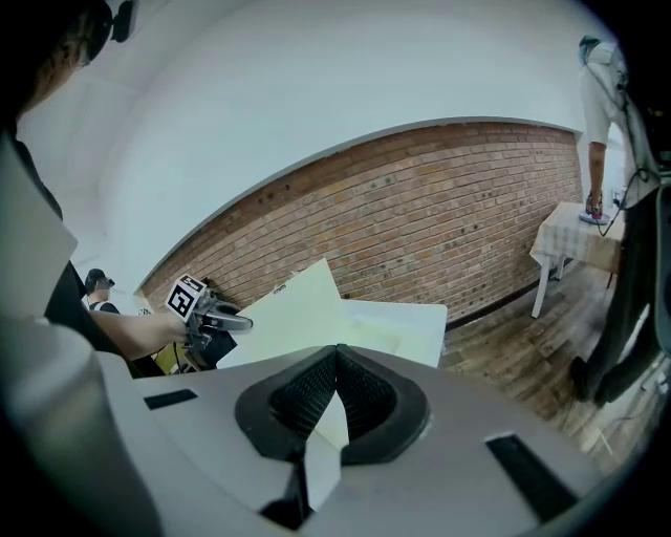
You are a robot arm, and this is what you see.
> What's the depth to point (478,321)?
About 1.025m from the camera.
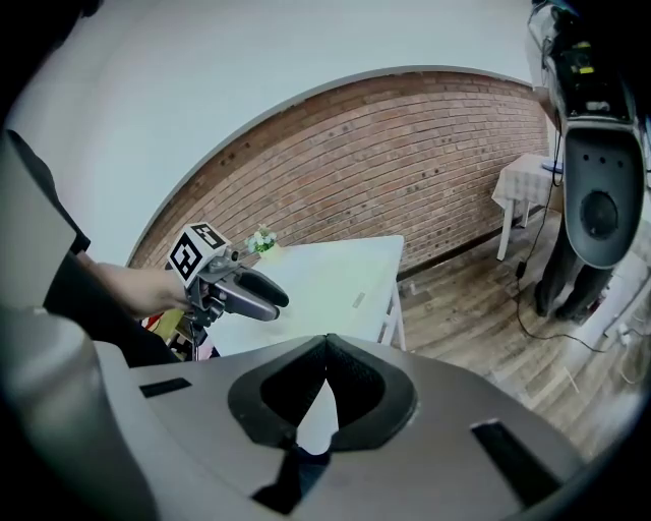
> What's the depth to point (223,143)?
About 0.617m from the camera.
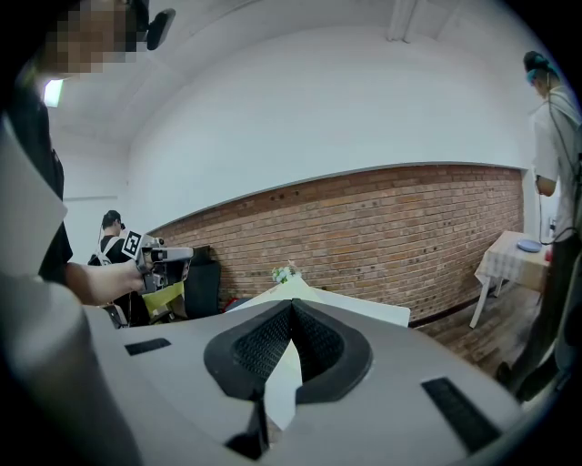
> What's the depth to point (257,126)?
About 0.835m from the camera.
